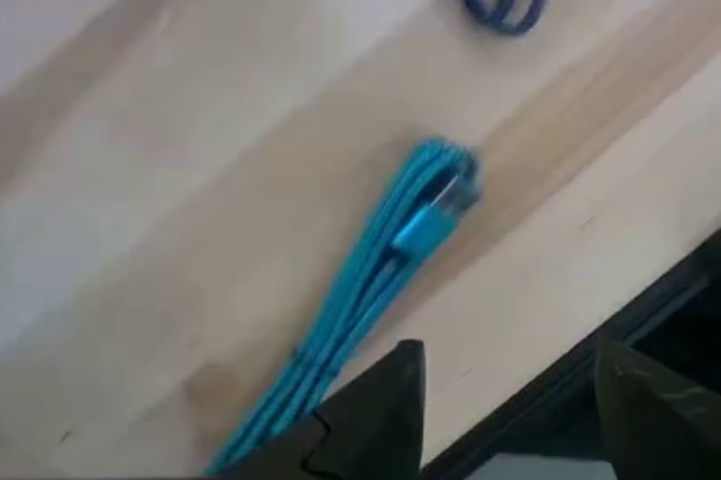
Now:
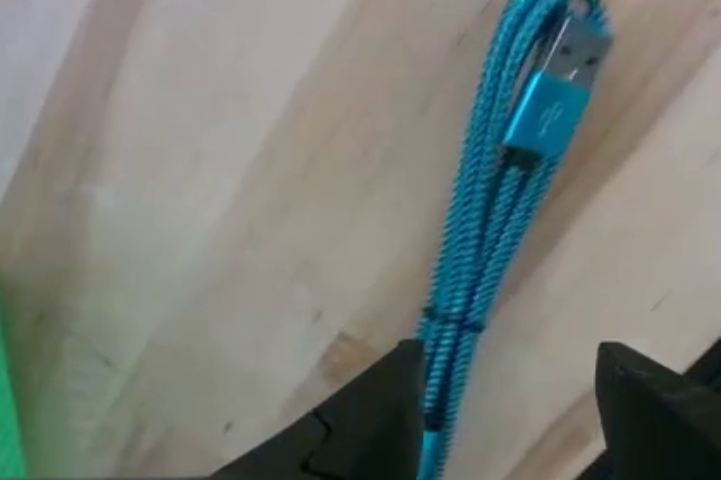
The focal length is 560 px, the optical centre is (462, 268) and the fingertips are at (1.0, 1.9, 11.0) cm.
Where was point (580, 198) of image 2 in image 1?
[423, 293]
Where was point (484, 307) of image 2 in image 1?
[344, 358]
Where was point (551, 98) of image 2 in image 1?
[428, 224]
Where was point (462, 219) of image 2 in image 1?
[341, 294]
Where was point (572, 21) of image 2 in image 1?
[458, 177]
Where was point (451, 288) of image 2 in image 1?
[323, 339]
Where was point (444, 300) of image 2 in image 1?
[315, 348]
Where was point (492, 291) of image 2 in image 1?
[353, 347]
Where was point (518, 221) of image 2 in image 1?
[382, 302]
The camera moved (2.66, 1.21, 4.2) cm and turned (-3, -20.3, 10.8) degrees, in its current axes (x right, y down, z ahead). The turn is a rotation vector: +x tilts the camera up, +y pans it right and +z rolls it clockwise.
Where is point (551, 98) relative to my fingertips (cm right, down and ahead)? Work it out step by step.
Match in image 1: (428, 224)
Lens distortion: small
With the camera's turn undone = (428, 224) rotated by (3, 20.3, -10.8) degrees = (619, 180)
Disparity in y = 180 - 98 = 82 px
Pixels from centre = 180 - 268 = -88 px
Depth = (focal length * move down - pixels from centre * move ahead) / disparity = (560 * 1.21 - (-88) * 4.2) / 82 = (677.6 - (-369.6)) / 82 = 1047.2 / 82 = 12.8 cm
Right of the camera = (x - centre x) * depth / focal length = (551 - 462) * 12.8 / 560 = 2.0 cm
Down from the camera = (y - centre y) * depth / focal length = (98 - 268) * 12.8 / 560 = -3.9 cm
From the fingertips = (right, down, depth) - fingertips = (2.0, -3.9, 12.8) - (1.0, 1.9, 11.0) = (1.0, -5.8, 1.8) cm
If I closed now, would that point be between the fingertips? no
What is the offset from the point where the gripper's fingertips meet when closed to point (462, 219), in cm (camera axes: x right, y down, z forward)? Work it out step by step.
Match in image 1: (341, 294)
Lens distortion: small
With the camera's turn undone = (341, 294) rotated by (3, 20.3, -10.8) degrees = (545, 268)
Disparity in x = 545 - 462 = 83 px
Pixels from centre = 545 - 462 = 83 px
Depth = (focal length * move right - pixels from centre * move ahead) / disparity = (560 * 2.66 - 83 * 4.2) / 83 = (1489.6 - 348.6) / 83 = 1141 / 83 = 13.7 cm
Right of the camera = (x - centre x) * depth / focal length = (462 - 462) * 13.7 / 560 = 0.0 cm
Down from the camera = (y - centre y) * depth / focal length = (219 - 268) * 13.7 / 560 = -1.2 cm
From the fingertips = (right, down, depth) - fingertips = (0.0, -1.2, 13.7) - (1.0, 1.9, 11.0) = (-1.0, -3.1, 2.7) cm
If I closed now, would that point be between the fingertips? no
